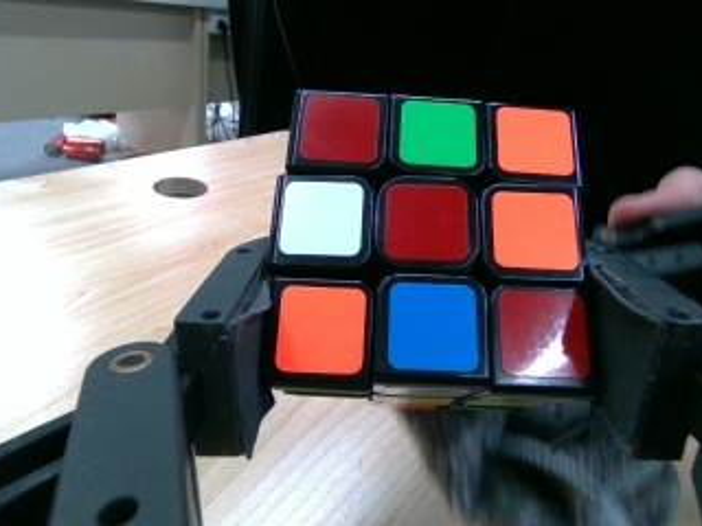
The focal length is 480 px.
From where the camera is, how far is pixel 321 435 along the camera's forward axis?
0.24m

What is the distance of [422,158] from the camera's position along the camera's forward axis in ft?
0.31

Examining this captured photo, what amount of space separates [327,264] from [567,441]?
95 mm

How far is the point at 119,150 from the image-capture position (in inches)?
82.62

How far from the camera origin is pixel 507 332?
3.35 inches

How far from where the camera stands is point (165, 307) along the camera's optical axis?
0.31 meters

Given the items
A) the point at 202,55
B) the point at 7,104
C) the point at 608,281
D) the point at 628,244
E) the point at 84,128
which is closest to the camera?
the point at 608,281

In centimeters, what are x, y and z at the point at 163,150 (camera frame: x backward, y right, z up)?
(-201.6, -78.0, 47.2)

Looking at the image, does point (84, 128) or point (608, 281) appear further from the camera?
point (84, 128)

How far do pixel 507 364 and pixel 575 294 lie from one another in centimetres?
2.0

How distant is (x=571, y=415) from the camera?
134 millimetres

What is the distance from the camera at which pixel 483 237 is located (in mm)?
89

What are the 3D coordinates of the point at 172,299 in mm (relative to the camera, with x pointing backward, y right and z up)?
(-315, -116, -24)

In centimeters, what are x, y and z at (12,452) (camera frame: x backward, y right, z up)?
(-6.5, -4.5, -2.5)

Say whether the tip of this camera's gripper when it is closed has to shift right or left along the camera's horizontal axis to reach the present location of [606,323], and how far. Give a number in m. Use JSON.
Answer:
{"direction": "right", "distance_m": 0.030}

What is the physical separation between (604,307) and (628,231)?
4.08 inches

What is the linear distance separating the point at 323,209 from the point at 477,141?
0.03 m

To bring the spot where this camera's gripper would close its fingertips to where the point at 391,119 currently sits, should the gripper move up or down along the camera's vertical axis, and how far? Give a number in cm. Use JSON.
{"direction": "up", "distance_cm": 3.1}

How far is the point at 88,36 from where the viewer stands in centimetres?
147.7

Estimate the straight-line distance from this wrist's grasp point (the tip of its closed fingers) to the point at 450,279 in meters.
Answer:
0.03

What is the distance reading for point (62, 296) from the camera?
0.30 metres

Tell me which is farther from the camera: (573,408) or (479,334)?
(573,408)

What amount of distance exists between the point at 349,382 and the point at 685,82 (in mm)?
881

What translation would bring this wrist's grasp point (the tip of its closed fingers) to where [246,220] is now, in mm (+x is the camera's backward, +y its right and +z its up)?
(-314, -106, 40)

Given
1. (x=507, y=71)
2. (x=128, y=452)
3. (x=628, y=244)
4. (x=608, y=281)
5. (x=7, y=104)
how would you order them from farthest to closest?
(x=7, y=104) → (x=507, y=71) → (x=628, y=244) → (x=608, y=281) → (x=128, y=452)

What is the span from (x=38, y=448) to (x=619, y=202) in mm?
186
